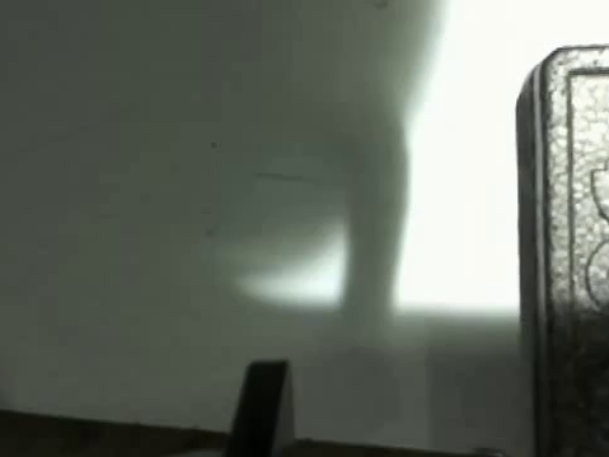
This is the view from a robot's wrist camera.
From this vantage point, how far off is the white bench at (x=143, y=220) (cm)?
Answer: approx. 26.5 centimetres
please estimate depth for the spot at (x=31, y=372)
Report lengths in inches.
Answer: approx. 10.7 inches
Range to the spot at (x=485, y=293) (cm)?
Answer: approx. 24.3 centimetres
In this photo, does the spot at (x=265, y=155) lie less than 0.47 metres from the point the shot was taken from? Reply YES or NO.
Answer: YES
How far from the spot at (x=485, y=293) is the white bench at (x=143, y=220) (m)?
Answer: approx. 0.097 metres
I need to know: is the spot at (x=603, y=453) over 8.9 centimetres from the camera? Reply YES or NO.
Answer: YES
